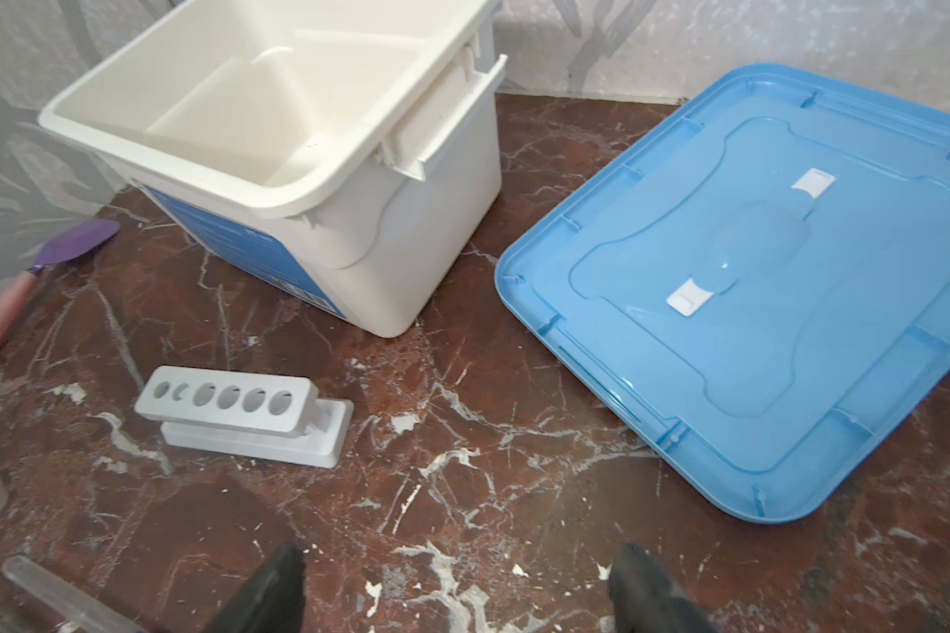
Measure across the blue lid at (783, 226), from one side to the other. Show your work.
True size ~ 26.4 cm
Opposite edges: (670, 116), (939, 378)
Apparent size = sqrt((939 - 670)**2 + (378 - 116)**2) = 376 px
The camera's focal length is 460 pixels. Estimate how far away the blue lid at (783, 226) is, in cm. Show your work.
Depth = focal length * true size / apparent size = 460 * 26.4 / 376 = 32.3 cm
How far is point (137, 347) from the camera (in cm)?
44.8
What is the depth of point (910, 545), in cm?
23.1
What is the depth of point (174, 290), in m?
0.48
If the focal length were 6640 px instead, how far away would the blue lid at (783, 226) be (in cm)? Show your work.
Depth = focal length * true size / apparent size = 6640 * 26.4 / 376 = 466.2 cm
